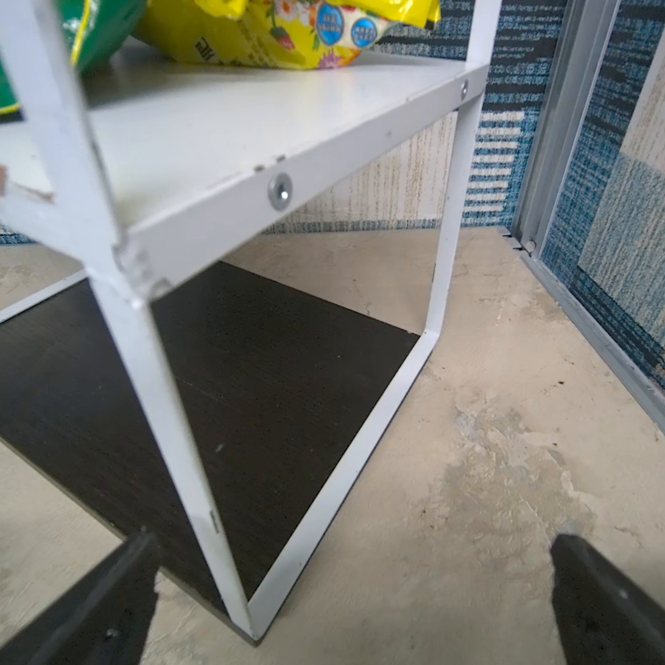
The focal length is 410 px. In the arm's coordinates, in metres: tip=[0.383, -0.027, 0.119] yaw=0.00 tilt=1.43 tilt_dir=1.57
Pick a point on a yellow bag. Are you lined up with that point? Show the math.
Yellow bag: pixel (284, 17)
Going straight down, the gripper lands: below the image
Error right in the image ≈ -0.032 m
Error up in the image ≈ 0.146 m
Image right, in the arm's axes = (cos(yaw), sin(yaw)) = (cos(0.00), sin(0.00)) = (1.000, 0.000)
Image up, in the arm's axes = (-sin(yaw), cos(yaw)) = (0.000, 1.000)
Move = error right × image right + error up × image up = -0.032 × (1.000, 0.000) + 0.146 × (0.000, 1.000) = (-0.032, 0.146) m
Target = tip + move = (0.383, -0.027) + (-0.032, 0.146) = (0.351, 0.119) m
Length of the move = √((-0.032)² + 0.146²) = 0.149 m
Lined up (within 0.02 m)? 0.149 ≥ 0.02, so no
